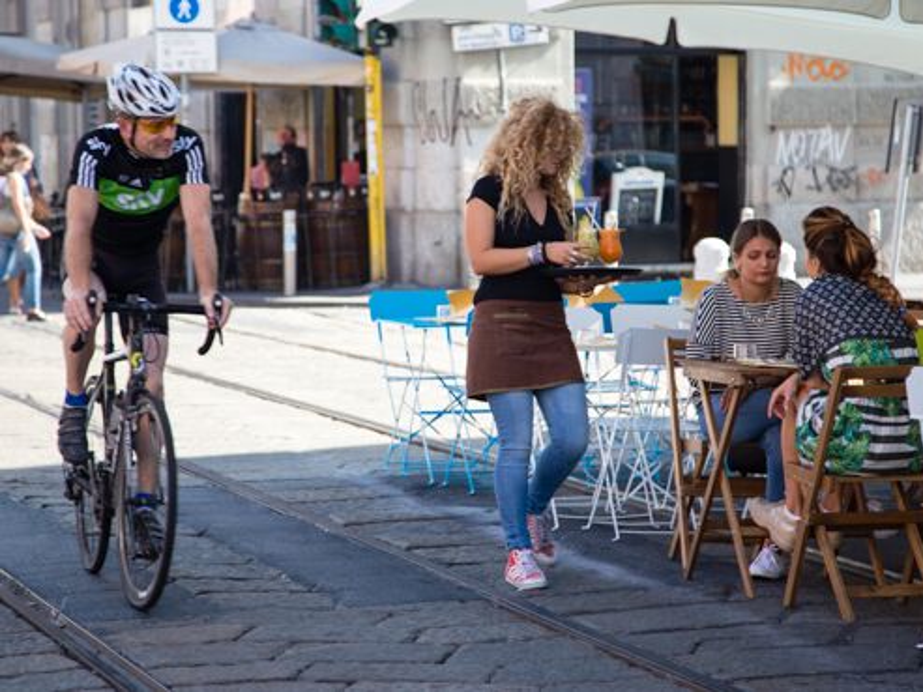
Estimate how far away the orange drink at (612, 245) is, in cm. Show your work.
Edges: (609, 227), (611, 263)
True span ≈ 13.8 cm
Apparent span = √((611 − 609)² + (263 − 227)²) = 36 px
Focal length ≈ 4610 px
Depth = focal length × true span / apparent span = 4610 × 13.8 / 36 = 1767.2 cm
